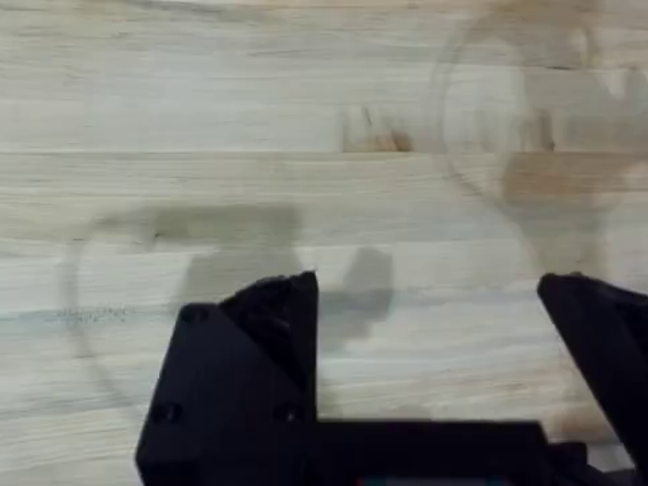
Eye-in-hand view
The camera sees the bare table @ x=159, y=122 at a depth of 0.449 m.
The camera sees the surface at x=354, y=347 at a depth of 0.489 m.
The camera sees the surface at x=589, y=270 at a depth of 0.548 m.
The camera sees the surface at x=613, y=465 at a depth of 0.553 m.
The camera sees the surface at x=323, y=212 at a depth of 0.482 m.
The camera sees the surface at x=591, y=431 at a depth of 0.548 m.
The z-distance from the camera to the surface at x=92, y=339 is 0.436 m.
